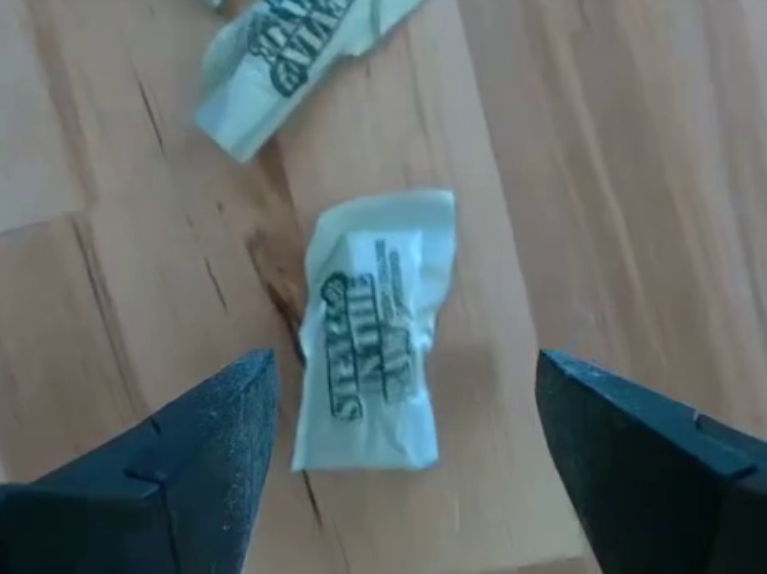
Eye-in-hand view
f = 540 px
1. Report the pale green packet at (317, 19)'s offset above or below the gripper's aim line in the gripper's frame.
Go 0.067 meters up.
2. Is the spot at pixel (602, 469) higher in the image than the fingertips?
No.
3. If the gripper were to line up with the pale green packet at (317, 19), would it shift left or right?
It's left for the pale green packet at (317, 19).
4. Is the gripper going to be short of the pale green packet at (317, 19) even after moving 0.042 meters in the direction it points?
no
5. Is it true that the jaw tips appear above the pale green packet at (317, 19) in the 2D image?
No.
